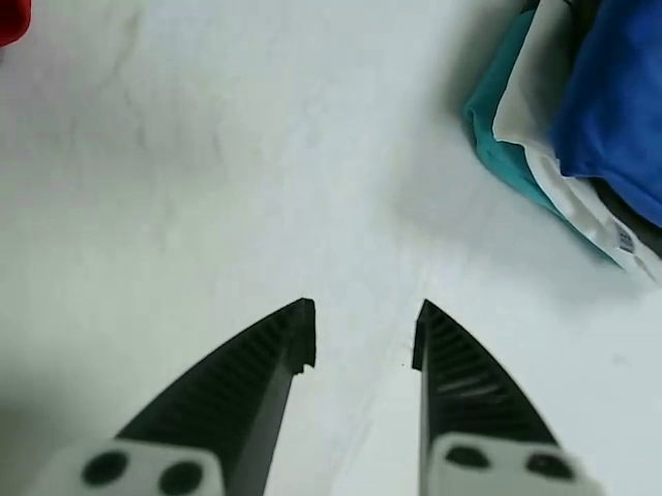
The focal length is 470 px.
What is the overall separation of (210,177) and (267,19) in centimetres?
8.7

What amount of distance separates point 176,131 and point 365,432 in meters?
0.18

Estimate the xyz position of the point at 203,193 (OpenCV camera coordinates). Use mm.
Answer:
(-59, -23, 229)

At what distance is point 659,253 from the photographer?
0.23 metres

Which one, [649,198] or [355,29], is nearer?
[649,198]

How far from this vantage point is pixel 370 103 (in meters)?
0.25

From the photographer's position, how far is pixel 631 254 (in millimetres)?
243

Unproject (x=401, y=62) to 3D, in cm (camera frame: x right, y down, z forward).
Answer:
(4.2, -9.8, 25.9)

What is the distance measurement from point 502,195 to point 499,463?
22.1 centimetres

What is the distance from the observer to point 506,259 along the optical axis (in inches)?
10.74

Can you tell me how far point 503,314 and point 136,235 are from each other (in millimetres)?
202

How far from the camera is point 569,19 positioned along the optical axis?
23.7 cm

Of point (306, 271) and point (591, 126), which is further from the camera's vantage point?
point (306, 271)

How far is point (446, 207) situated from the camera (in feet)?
0.87

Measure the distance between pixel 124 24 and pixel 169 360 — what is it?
0.523 feet

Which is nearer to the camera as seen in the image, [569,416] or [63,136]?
[63,136]

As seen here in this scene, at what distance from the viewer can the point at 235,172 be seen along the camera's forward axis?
233 millimetres

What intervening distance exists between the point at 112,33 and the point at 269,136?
86 millimetres

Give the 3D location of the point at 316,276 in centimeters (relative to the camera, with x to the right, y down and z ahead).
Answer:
(-0.5, 1.8, 24.3)

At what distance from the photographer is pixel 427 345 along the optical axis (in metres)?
0.11

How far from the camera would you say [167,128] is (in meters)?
0.23
